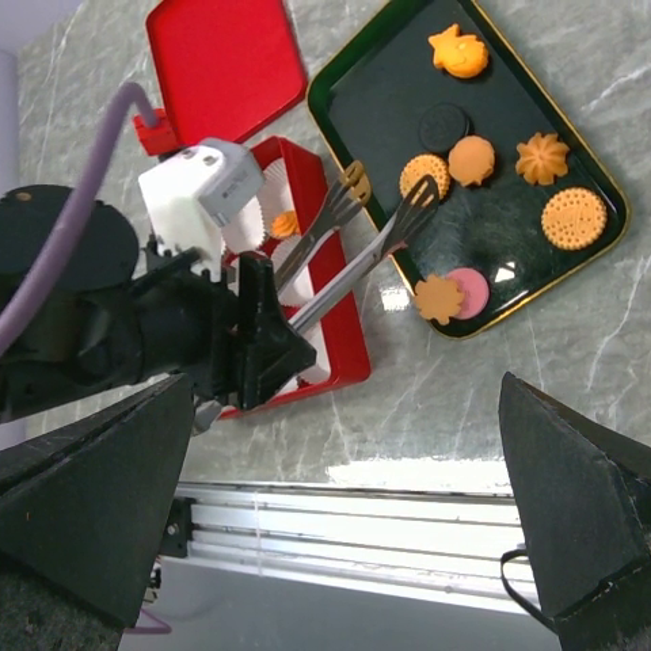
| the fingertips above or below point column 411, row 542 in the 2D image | above |
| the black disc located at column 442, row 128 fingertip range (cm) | 39.1 |
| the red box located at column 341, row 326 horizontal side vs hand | left |
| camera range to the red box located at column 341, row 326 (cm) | 49.5 |
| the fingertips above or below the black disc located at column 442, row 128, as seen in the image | below |
